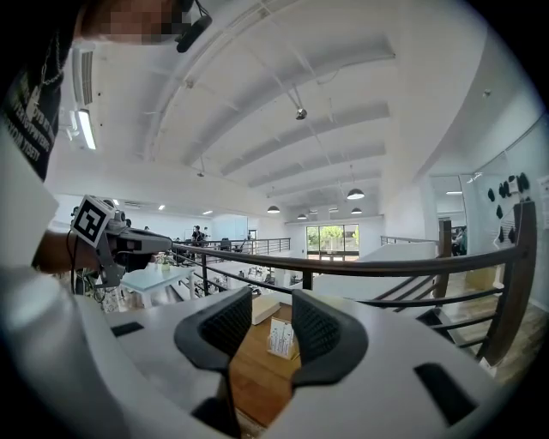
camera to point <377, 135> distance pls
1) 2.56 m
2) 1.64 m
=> 1) 2.56 m
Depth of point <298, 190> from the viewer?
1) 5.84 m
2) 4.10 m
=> 1) 5.84 m
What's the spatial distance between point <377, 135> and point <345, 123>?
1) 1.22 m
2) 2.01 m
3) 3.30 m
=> 1) 1.22 m
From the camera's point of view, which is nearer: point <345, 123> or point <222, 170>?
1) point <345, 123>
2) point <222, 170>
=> 1) point <345, 123>
